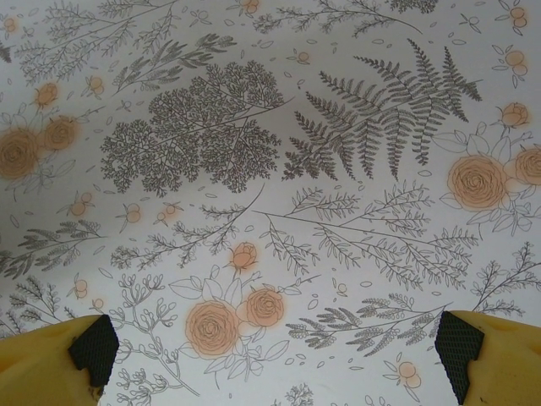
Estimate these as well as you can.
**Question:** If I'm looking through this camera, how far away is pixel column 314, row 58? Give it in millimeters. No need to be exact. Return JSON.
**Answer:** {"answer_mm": 260}

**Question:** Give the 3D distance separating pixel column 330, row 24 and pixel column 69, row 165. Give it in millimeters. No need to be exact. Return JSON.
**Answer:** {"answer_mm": 241}

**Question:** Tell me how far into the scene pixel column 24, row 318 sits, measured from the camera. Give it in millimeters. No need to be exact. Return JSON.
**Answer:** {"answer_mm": 253}

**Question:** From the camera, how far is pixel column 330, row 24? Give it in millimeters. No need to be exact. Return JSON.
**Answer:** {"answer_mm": 263}

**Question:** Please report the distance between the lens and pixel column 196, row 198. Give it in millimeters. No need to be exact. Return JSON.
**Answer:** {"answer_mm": 253}

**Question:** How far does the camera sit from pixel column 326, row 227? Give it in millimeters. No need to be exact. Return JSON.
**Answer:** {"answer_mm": 239}

